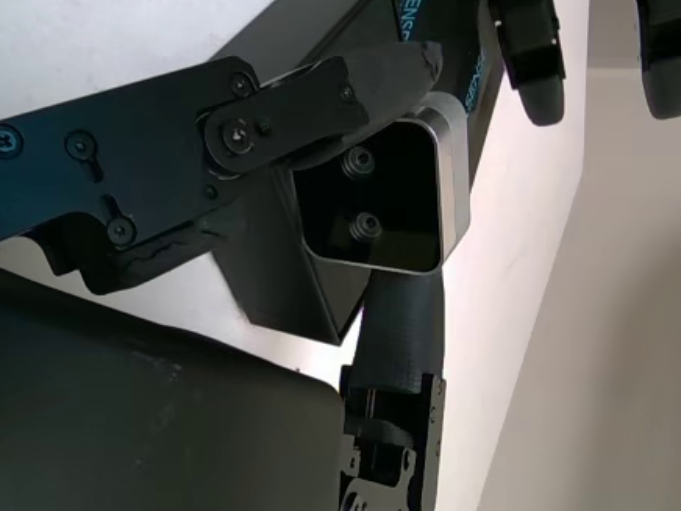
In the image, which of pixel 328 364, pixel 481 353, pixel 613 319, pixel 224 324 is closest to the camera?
pixel 224 324

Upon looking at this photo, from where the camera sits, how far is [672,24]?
0.257 meters

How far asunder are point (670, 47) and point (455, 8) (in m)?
0.097

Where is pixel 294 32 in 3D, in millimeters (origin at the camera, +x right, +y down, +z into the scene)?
(-13, -63, 170)

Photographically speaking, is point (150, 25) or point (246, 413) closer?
point (246, 413)

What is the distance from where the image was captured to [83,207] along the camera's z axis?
74 mm

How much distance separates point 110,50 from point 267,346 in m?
0.128

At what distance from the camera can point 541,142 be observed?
2.101 ft

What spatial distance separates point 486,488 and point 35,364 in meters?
0.738

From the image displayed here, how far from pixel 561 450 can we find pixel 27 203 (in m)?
0.761

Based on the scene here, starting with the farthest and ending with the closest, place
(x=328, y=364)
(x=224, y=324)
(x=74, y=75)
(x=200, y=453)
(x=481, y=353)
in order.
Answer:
1. (x=481, y=353)
2. (x=328, y=364)
3. (x=224, y=324)
4. (x=74, y=75)
5. (x=200, y=453)

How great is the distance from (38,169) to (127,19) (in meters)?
0.095

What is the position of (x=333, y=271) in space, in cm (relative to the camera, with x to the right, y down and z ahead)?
(-0.2, 0.5, 18.4)

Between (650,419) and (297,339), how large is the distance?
24.44 inches

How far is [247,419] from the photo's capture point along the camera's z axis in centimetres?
7.7

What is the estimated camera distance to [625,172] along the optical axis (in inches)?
37.10

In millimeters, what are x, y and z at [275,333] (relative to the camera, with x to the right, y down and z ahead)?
(-26, 30, 239)

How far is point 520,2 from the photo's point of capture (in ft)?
0.867

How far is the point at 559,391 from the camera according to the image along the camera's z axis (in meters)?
0.772

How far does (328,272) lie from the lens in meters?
0.182

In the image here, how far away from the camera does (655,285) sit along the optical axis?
32.60 inches

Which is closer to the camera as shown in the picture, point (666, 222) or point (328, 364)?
point (328, 364)

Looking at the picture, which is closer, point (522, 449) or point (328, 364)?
point (328, 364)
